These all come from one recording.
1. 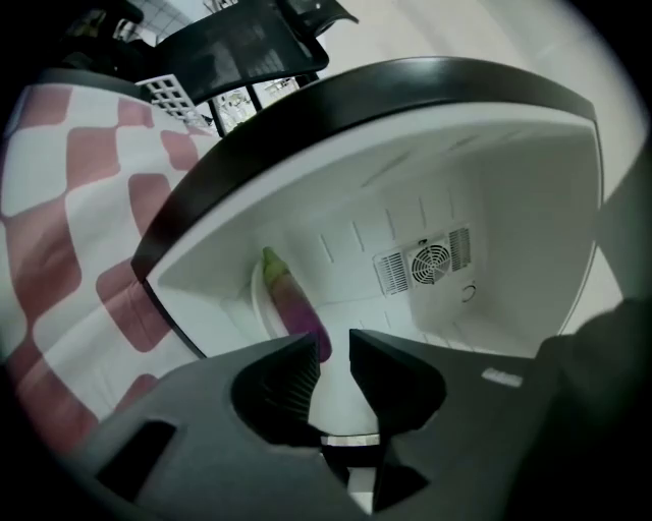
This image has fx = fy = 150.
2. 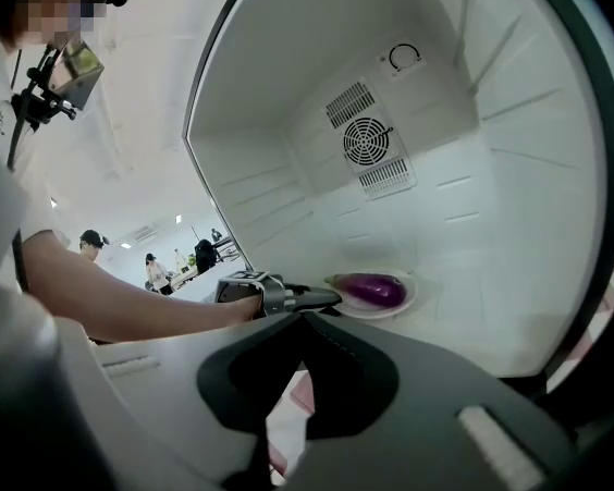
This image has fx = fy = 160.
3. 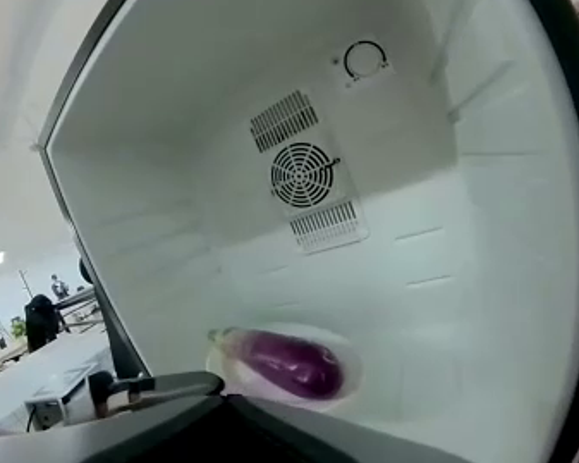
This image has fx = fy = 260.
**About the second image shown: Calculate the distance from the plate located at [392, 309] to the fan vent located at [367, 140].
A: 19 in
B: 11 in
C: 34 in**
B: 11 in

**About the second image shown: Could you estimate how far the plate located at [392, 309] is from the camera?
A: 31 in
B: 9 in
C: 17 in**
B: 9 in

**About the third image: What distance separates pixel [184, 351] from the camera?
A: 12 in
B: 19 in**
A: 12 in

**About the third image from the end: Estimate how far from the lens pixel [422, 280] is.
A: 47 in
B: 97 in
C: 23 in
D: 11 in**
D: 11 in

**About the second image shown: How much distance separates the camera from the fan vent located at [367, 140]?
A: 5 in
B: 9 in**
B: 9 in

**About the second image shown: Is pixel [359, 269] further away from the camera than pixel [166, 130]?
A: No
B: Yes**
A: No

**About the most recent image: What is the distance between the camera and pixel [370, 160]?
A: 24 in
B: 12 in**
B: 12 in

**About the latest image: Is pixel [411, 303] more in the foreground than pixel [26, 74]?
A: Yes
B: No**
A: Yes

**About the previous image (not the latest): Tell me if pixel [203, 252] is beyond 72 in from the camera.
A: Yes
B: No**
A: Yes

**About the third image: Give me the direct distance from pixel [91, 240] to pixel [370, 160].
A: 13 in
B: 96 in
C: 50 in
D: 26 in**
A: 13 in

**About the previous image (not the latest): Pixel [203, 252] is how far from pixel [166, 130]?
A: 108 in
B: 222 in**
A: 108 in

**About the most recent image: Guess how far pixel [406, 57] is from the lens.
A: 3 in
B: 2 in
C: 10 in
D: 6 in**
C: 10 in

